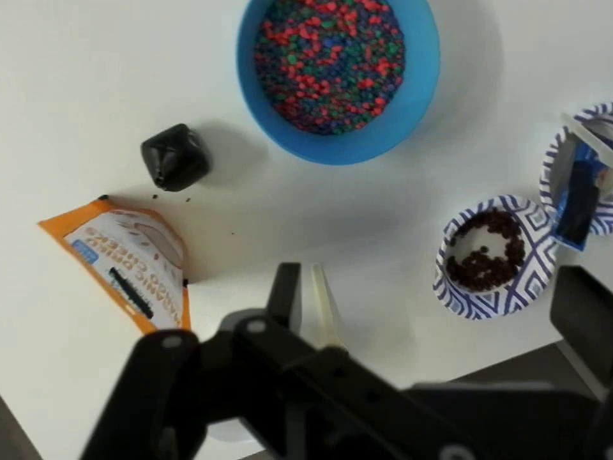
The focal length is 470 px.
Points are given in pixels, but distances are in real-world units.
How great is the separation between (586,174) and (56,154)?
547 mm

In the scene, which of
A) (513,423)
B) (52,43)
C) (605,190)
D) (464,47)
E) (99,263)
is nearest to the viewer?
(513,423)

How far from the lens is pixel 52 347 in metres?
0.520

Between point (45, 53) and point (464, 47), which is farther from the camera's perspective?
point (464, 47)

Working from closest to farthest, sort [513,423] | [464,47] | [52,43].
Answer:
[513,423], [52,43], [464,47]

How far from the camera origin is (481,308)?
0.526 meters

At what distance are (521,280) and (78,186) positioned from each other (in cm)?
48.6

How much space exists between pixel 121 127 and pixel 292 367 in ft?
1.406

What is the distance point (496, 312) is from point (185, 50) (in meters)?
0.429

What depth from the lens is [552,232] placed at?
50.2cm

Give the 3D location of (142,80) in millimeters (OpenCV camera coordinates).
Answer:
(-154, -140, 454)

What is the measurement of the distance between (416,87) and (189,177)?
0.741ft

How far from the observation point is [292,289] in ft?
0.452

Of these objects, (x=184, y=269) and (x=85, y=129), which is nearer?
(x=85, y=129)

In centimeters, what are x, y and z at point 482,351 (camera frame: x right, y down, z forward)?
(22.2, 15.3, 57.8)

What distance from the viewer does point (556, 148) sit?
484mm

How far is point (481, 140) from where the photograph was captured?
50.2 centimetres

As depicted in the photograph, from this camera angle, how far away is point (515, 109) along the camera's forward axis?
1.629 ft

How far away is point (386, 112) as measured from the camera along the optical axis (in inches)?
17.97

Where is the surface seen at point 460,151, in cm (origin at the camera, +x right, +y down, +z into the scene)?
(16.9, -8.6, 50.3)

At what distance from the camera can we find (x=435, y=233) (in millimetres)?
528

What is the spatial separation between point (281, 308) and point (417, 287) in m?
0.441

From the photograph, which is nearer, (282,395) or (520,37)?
(282,395)
